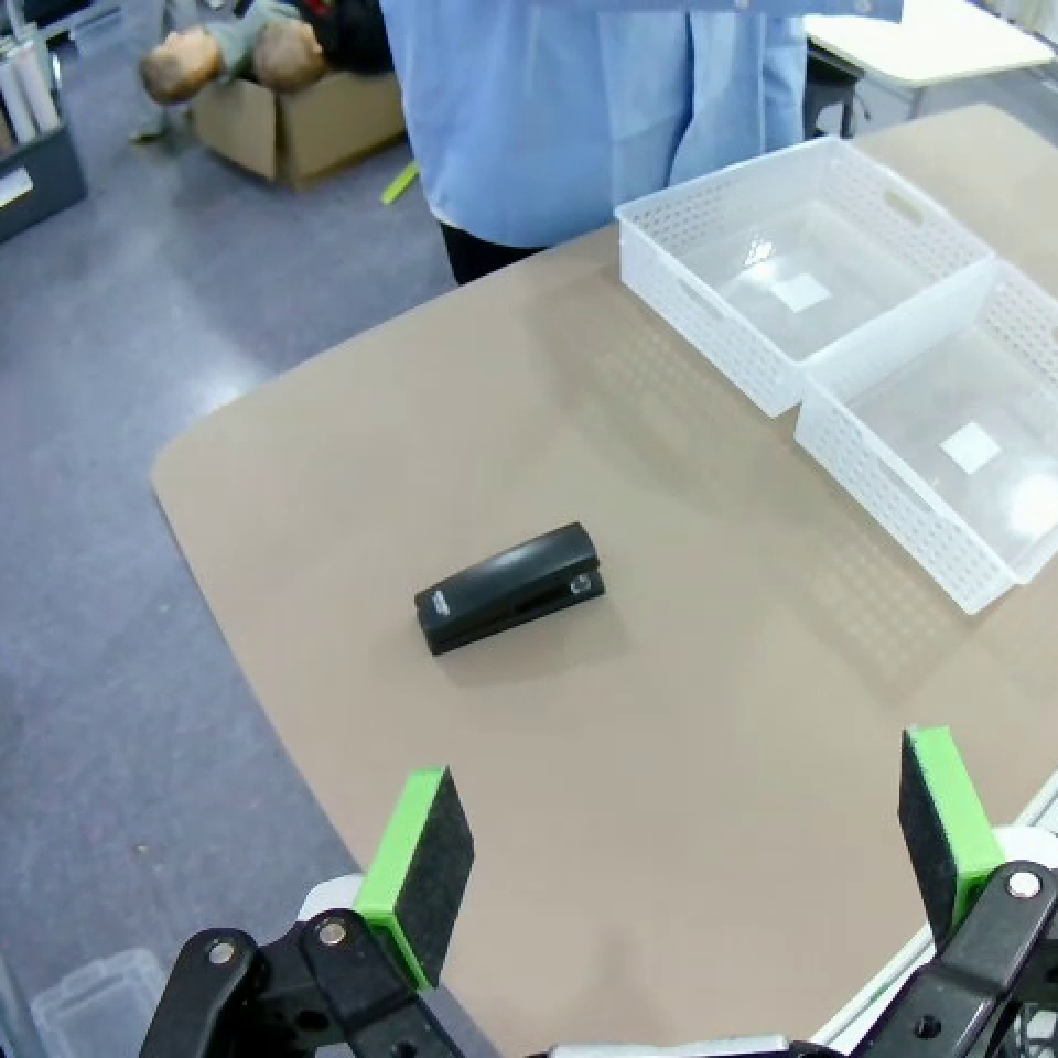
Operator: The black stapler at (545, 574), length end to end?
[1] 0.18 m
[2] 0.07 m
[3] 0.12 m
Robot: 3
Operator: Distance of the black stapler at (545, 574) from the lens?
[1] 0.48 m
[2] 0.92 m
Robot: 1
